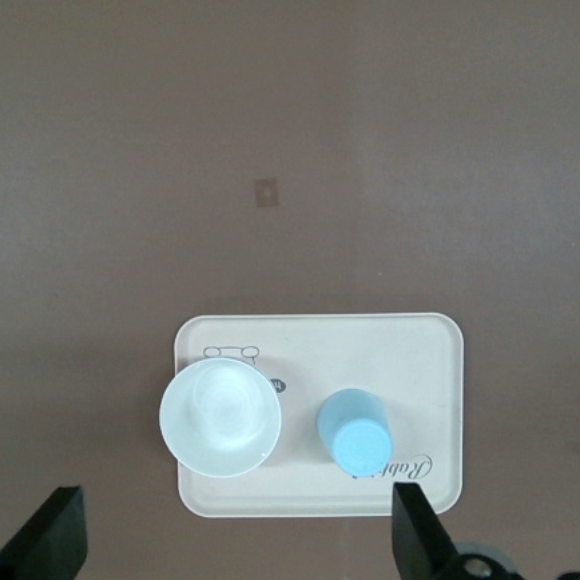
The light blue cup located at 354,432 or the white bowl located at 221,412, farther from camera?
Answer:
The white bowl
Not the length, the width: how wide is the white bowl located at 221,412 in cm?
Answer:
11.8 cm
check: width of the light blue cup located at 354,432 < 8 cm? Reply YES or NO.
Answer:
YES
I'd like the distance from the camera to the cream rectangular tray located at 398,357. (Unit: cm)
Answer:
55.5 cm
